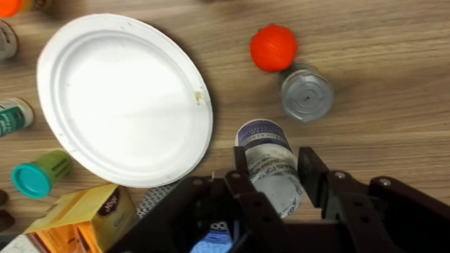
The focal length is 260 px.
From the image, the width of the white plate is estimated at 218 millimetres.
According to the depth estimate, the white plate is 328 millimetres from the camera.
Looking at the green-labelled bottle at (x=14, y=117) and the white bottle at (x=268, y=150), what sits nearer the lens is the white bottle.
